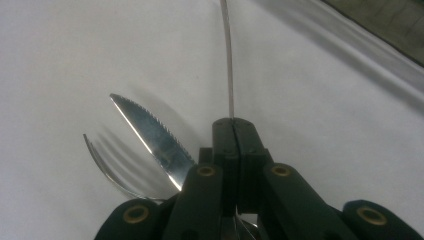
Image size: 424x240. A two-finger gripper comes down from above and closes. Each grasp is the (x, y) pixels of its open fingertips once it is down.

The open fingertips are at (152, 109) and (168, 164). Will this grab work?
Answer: No

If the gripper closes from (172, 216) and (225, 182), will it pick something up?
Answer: No

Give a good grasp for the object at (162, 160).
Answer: [[128, 150], [180, 108]]

